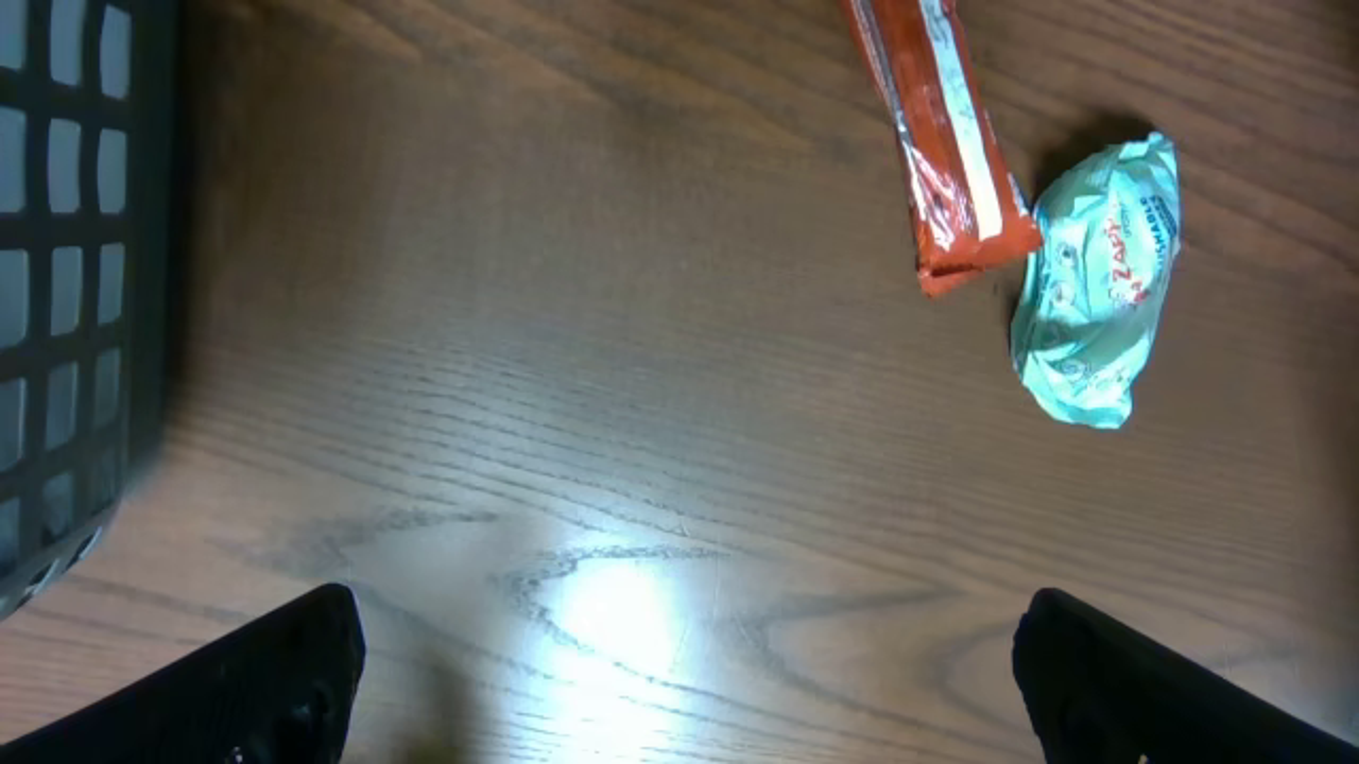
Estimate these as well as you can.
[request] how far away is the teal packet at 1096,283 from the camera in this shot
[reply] 11 in
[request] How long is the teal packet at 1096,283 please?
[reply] 5 in
